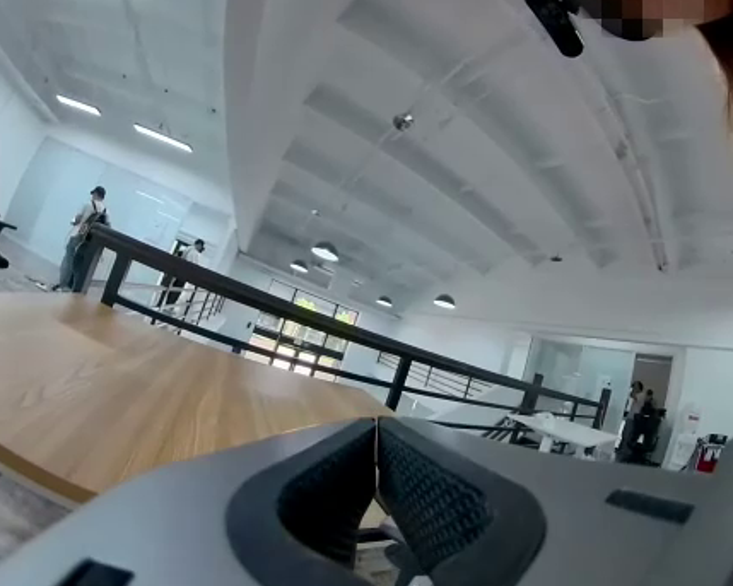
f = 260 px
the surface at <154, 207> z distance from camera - 463.6 centimetres.
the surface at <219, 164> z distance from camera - 467.7 centimetres.
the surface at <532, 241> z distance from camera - 476.2 centimetres.
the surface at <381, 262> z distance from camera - 741.6 centimetres.
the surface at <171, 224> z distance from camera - 486.4 centimetres.
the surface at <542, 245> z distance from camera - 467.1 centimetres.
